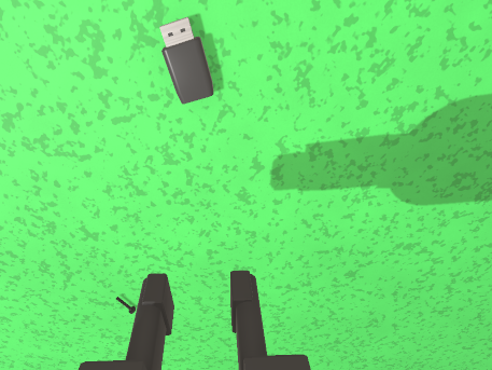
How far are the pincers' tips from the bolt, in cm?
17.6 cm.
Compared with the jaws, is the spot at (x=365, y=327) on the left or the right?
Right.
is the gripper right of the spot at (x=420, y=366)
No.
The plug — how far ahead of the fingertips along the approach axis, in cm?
7.7 cm.
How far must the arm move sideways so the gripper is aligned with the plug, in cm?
Left by 0.6 cm.
